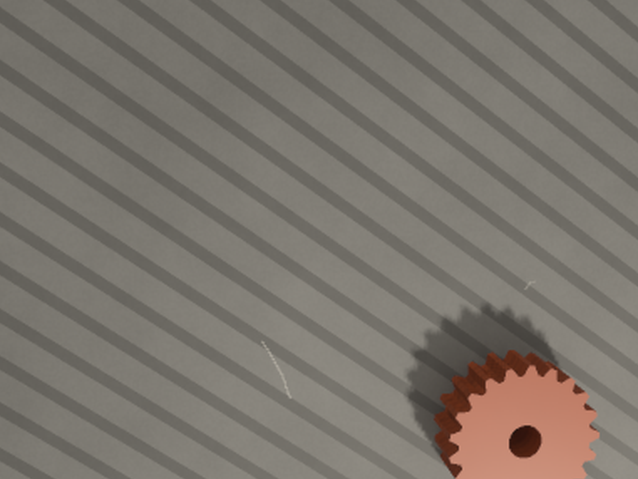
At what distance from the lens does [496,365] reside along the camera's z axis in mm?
212

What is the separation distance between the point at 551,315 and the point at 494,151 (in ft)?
0.15

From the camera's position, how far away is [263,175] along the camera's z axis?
20.0 centimetres

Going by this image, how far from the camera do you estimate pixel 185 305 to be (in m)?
0.20

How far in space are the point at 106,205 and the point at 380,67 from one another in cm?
7.2

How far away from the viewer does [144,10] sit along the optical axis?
0.19 metres

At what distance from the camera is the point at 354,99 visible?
0.657 ft

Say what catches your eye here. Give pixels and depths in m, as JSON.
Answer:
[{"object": "gear", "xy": [531, 448], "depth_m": 0.214}]

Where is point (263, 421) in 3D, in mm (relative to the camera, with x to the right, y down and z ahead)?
(-14, 45, 211)

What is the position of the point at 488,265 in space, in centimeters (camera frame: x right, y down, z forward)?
(4.2, 0.6, 21.4)

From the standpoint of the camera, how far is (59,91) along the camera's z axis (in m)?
0.19

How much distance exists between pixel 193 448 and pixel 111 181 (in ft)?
0.23

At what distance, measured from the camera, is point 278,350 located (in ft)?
0.69

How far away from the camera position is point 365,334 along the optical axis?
0.694 ft
